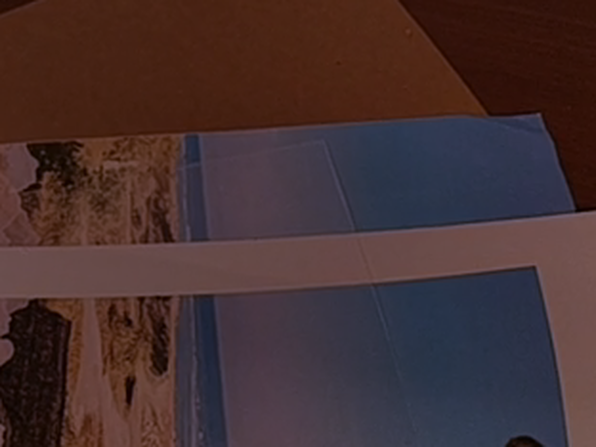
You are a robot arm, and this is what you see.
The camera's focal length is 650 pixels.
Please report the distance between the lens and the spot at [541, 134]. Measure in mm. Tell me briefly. I'd say 350 mm.
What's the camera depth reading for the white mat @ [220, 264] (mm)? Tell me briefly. Depth: 292 mm.
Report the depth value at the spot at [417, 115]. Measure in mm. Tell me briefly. Somewhere near 342 mm.
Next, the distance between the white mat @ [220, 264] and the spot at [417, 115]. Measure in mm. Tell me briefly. 134 mm or so.
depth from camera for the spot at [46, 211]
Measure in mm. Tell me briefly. It's about 289 mm away.
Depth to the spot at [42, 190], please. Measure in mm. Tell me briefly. It's 293 mm away.
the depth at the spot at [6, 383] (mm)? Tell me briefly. Roughly 256 mm.
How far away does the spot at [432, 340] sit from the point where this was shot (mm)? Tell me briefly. 292 mm, roughly.
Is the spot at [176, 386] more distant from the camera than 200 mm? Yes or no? Yes.
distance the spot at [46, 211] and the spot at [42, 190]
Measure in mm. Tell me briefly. ~12 mm
